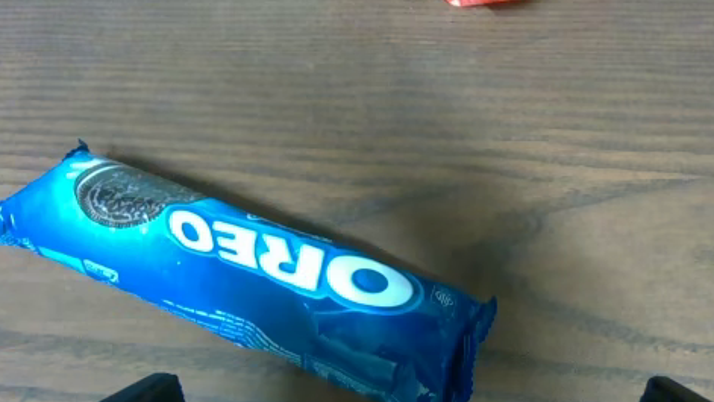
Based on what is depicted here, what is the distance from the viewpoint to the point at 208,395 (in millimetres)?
191

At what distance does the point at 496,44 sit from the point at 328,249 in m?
0.141

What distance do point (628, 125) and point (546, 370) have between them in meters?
0.118

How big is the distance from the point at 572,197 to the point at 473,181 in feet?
0.142

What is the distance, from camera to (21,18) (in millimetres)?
277

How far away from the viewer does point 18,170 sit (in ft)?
0.788

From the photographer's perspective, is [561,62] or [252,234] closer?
[252,234]

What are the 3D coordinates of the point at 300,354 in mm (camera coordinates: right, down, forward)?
(-18, 51, 164)

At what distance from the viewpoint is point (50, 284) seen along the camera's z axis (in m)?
0.216

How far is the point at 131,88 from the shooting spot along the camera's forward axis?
0.828 feet

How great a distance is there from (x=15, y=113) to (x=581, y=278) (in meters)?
0.271

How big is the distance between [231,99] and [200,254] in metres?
0.098

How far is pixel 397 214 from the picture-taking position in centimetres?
21.1

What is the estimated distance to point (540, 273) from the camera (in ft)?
0.638

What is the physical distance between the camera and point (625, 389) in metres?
0.174

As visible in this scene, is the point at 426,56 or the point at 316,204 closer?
the point at 316,204

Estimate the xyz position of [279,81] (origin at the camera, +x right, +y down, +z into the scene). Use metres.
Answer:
(-0.036, -0.057, 0.245)

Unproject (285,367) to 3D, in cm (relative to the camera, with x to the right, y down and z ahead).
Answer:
(-2.7, 6.5, 19.2)

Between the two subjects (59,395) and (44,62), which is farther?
(44,62)

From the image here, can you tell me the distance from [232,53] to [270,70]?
0.074ft

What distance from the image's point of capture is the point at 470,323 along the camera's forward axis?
0.160m

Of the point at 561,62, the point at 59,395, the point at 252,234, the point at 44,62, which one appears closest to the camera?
the point at 252,234

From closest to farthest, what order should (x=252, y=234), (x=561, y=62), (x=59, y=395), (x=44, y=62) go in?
(x=252, y=234), (x=59, y=395), (x=561, y=62), (x=44, y=62)
